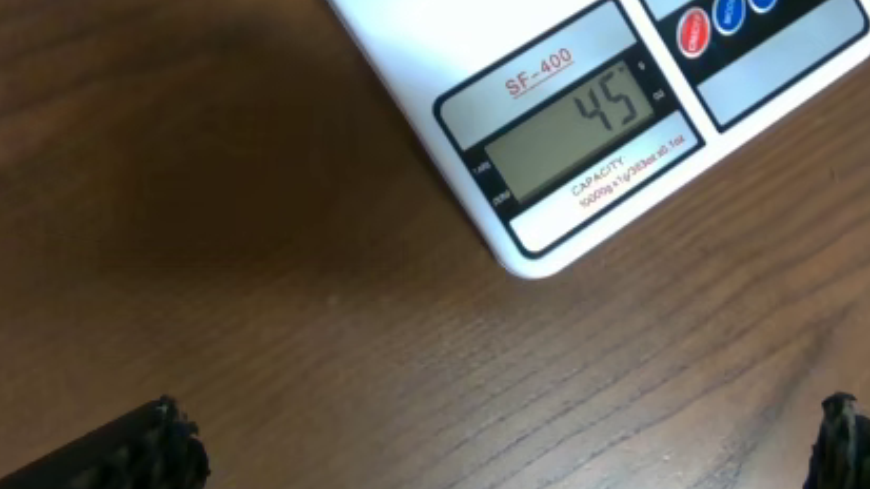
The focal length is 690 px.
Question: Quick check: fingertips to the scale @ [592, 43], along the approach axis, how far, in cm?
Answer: 13.8 centimeters ahead.

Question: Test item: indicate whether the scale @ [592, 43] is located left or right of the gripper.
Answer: Right, no doubt.

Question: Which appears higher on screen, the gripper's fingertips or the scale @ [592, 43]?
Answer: In the photo, the scale @ [592, 43] appears higher than the gripper's fingertips.

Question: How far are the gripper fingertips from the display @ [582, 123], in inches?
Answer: 5.0 inches, roughly.

